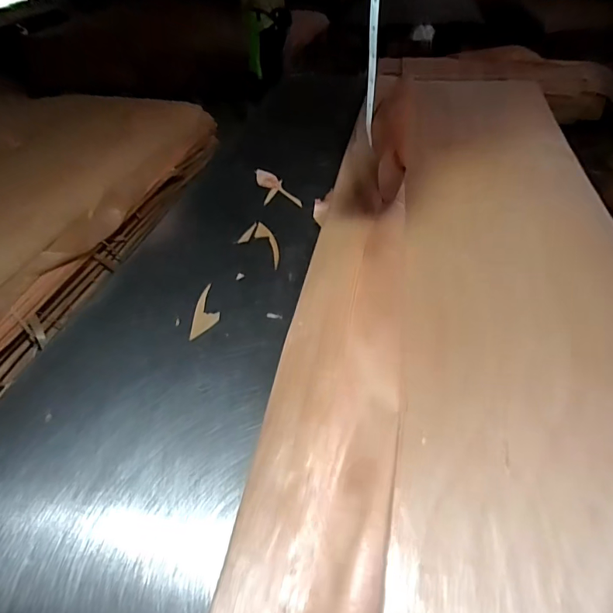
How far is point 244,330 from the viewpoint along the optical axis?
2.961ft

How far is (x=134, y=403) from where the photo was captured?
0.768m

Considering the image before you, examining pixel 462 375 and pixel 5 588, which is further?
pixel 462 375

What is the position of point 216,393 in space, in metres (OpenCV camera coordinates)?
(-0.163, 0.156, 0.785)

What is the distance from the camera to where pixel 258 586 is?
51.9 cm

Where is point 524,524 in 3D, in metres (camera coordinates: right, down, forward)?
(0.299, 0.299, 0.597)

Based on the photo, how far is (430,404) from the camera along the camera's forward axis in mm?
735

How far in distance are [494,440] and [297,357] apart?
1.156 ft

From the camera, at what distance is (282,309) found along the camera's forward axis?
3.073ft

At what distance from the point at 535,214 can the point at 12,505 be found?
127.0cm

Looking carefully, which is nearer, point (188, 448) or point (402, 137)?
point (188, 448)

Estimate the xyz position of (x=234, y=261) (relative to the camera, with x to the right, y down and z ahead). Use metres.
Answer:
(-0.179, -0.113, 1.081)

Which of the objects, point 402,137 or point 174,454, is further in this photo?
point 402,137

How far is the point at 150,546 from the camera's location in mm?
594

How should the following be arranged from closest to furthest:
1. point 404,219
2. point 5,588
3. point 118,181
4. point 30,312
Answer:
1. point 5,588
2. point 404,219
3. point 30,312
4. point 118,181

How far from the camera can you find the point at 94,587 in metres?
0.568

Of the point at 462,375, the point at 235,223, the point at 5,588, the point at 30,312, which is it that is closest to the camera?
the point at 5,588

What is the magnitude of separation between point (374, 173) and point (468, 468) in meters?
0.908

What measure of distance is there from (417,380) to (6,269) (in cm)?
144.9

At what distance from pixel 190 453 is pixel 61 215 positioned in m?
1.379

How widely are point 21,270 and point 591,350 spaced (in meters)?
1.644

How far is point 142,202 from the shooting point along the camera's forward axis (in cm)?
196.2

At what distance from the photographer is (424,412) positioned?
72.3cm
